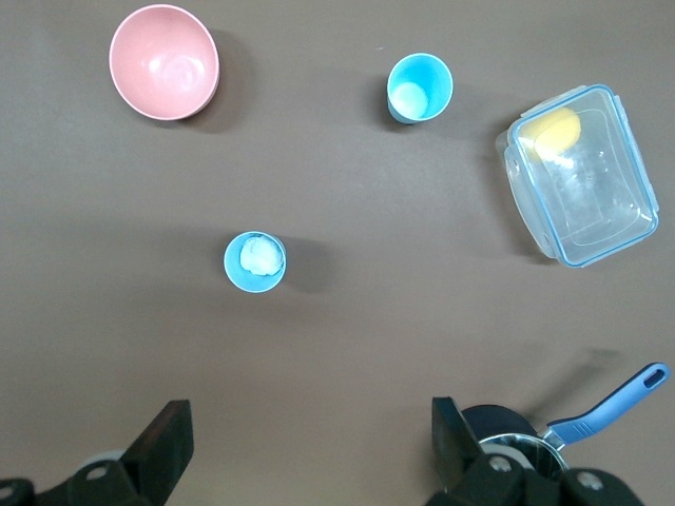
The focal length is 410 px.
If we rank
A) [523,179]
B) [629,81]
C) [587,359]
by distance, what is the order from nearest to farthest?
[523,179]
[629,81]
[587,359]

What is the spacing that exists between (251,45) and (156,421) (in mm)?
536

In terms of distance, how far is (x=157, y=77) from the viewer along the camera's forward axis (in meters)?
0.536

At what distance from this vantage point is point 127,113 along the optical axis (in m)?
0.556

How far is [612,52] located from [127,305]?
0.764 metres

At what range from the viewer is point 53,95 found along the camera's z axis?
0.552 m

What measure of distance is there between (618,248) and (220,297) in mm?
541

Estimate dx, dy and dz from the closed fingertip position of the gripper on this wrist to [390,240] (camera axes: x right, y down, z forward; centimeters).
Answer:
(8.3, -7.9, 41.8)

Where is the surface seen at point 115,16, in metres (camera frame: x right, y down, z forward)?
(-0.300, -0.318, 0.539)

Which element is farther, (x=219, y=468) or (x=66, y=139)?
(x=219, y=468)

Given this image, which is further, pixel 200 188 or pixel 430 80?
pixel 200 188

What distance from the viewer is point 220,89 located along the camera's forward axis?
552mm

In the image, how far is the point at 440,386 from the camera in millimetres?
613

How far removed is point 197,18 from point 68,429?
63.3cm

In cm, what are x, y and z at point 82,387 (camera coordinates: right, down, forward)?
(-39.0, 20.1, 61.2)

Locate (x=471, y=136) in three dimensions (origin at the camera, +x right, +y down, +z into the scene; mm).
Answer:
(182, -163, 562)

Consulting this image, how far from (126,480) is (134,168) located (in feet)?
1.802

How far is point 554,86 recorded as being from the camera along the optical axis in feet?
1.809

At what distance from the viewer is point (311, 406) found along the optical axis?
0.617 metres

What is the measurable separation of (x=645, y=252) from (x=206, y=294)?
63.9 centimetres

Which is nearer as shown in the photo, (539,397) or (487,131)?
(487,131)

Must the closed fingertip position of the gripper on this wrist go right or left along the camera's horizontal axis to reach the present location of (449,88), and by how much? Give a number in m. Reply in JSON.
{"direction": "right", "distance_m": 0.140}

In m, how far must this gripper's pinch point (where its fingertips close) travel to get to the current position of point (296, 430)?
0.507

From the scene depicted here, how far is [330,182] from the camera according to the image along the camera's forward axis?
57.0 cm

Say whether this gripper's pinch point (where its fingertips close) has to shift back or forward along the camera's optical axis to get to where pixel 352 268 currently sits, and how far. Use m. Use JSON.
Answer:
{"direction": "forward", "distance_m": 0.423}

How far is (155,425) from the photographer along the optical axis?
0.128 m

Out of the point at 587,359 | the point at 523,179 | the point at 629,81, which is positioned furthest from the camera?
the point at 587,359
